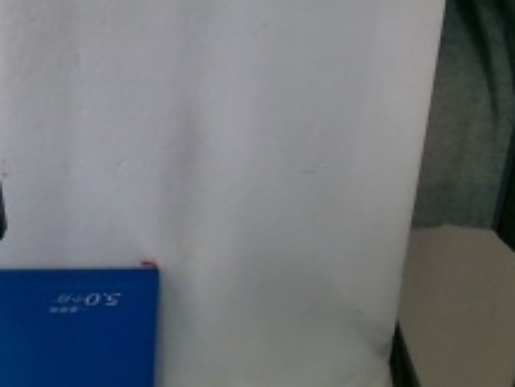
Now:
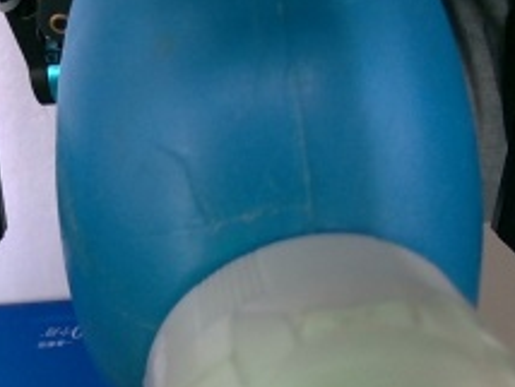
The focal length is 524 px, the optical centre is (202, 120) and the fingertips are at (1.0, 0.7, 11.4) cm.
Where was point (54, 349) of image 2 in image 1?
[65, 315]
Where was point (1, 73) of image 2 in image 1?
[36, 22]
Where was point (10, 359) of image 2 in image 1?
[19, 323]
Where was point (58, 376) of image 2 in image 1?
[68, 342]
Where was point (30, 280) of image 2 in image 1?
[46, 244]
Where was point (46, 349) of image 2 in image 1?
[58, 314]
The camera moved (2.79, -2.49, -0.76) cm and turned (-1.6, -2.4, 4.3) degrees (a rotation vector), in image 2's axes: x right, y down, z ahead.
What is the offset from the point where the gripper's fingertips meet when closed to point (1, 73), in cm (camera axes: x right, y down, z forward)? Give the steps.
Same point in image 1: (36, 22)
Lens distortion: small
With the camera's turn undone = (36, 22) rotated by (1.6, 2.4, -4.3) degrees = (52, 20)
Disparity in y = 20 - 73 = -53 px
Pixels from centre = 20 - 120 = -100 px
Depth = (focal length × move down - pixels from centre × move ahead) / disparity = (524 × (-2.49) - (-100) × (-0.76)) / (-53) = (-1304.76 - 76) / (-53) = -1380.76 / (-53) = 26.1 cm
Right of the camera = (x - centre x) × depth / focal length = (1 - 202) × 26.1 / 524 = -10.0 cm
Down from the camera = (y - centre y) × depth / focal length = (73 - 120) × 26.1 / 524 = -2.3 cm
Offset = (right, down, depth) - fingertips = (-10.0, -2.3, 26.1) - (1.0, 0.7, 11.4) = (-11.0, -3.0, 14.7) cm
Would closing now pinch that exact spot? no
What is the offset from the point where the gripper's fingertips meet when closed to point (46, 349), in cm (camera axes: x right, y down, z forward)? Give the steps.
Same point in image 1: (58, 314)
Lens distortion: small
With the camera's turn undone = (58, 314) rotated by (1.6, 2.4, -4.3) degrees = (97, 305)
Disparity in x = 97 - 46 = 51 px
Pixels from centre = 97 - 202 = -105 px
Depth = (focal length × move right - pixels from centre × move ahead) / disparity = (524 × 2.79 - (-105) × (-0.76)) / 51 = (1461.96 - 79.8) / 51 = 1382.16 / 51 = 27.1 cm
Right of the camera ≈ -8.1 cm
Down from the camera ≈ 12.0 cm
Offset = (right, down, depth) - fingertips = (-8.1, 12.0, 27.1) - (1.0, 0.7, 11.4) = (-9.1, 11.3, 15.7) cm
Would closing now pinch that exact spot? no
